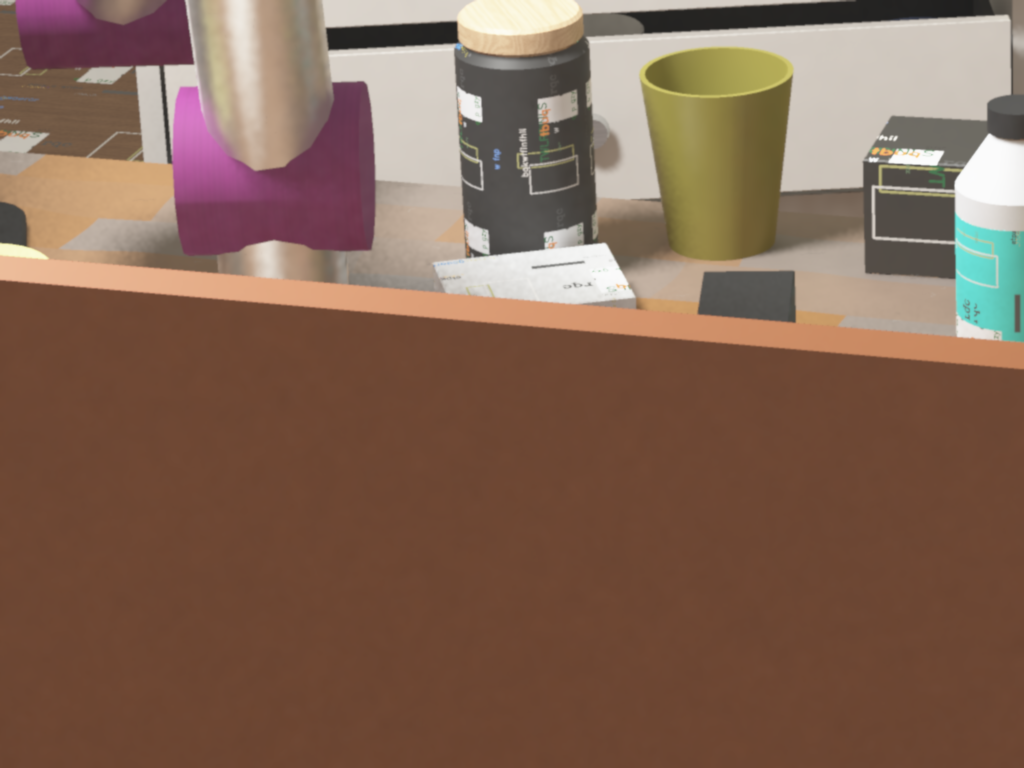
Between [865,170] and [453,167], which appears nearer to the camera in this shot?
[865,170]

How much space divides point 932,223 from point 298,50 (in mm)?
406

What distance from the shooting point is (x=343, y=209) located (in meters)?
2.146

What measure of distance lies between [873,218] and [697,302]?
0.104m

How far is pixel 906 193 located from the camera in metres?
2.334

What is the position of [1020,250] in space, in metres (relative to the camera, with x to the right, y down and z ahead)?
(0.250, -0.066, 2.188)

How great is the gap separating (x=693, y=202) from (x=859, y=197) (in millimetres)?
1110

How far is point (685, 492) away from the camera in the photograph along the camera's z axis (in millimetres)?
1376

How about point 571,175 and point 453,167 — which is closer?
point 571,175

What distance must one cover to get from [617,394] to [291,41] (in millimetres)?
754

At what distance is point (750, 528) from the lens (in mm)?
1374

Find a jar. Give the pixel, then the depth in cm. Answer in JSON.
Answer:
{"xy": [525, 127], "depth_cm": 231.7}

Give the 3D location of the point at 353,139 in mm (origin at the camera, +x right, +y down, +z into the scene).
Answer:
(-76, -118, 2140)

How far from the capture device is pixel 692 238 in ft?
7.825

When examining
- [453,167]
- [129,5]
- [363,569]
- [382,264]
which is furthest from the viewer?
[453,167]

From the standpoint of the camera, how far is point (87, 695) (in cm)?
148.2

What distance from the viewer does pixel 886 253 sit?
7.713ft

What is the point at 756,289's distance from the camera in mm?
2227
